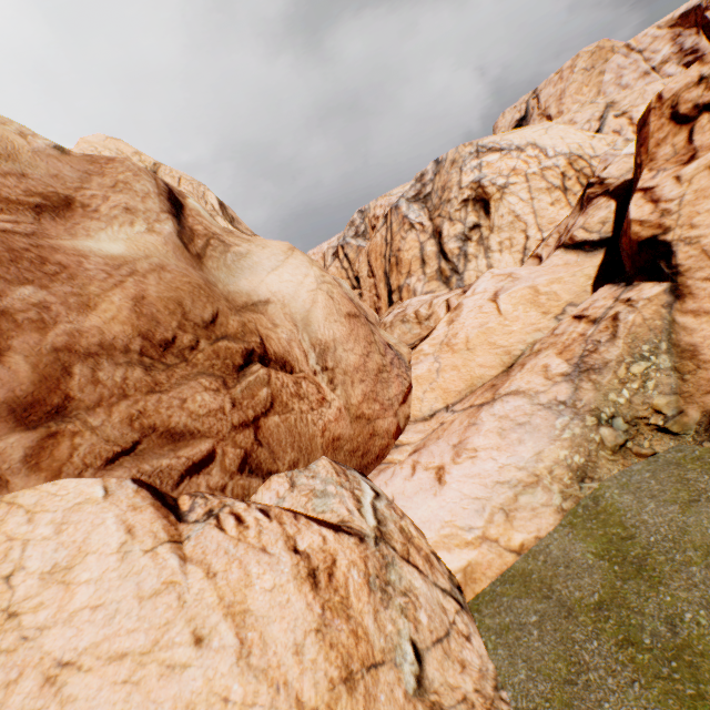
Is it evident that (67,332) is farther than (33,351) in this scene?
Yes

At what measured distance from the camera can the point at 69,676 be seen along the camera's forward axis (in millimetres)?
3775

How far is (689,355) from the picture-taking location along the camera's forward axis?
814cm

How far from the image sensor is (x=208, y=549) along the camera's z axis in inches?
204

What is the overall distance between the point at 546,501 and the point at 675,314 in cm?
536

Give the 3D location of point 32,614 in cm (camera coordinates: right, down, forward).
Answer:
(-373, 300, 411)

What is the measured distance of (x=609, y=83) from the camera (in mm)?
60219

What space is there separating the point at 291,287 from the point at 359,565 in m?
6.88

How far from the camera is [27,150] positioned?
7168mm

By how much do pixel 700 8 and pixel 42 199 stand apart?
80.6m

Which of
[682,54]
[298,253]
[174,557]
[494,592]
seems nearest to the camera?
[174,557]

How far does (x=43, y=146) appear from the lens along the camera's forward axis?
7.42 m

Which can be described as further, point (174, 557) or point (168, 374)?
point (168, 374)

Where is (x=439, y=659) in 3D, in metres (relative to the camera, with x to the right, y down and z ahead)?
(1.28, 4.60, 5.37)

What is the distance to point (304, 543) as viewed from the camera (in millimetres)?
5867

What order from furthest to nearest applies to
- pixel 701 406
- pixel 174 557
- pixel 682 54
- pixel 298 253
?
pixel 682 54 > pixel 298 253 > pixel 701 406 > pixel 174 557

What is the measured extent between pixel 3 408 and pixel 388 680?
6.52 meters

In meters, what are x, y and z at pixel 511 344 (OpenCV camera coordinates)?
(5.39, -0.36, 12.19)

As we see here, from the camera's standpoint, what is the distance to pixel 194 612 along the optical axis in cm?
436

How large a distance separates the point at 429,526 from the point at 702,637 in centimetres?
432

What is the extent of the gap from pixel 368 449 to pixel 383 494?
2.27 m

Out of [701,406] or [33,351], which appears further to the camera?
[701,406]

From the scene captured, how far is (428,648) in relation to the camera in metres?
5.40
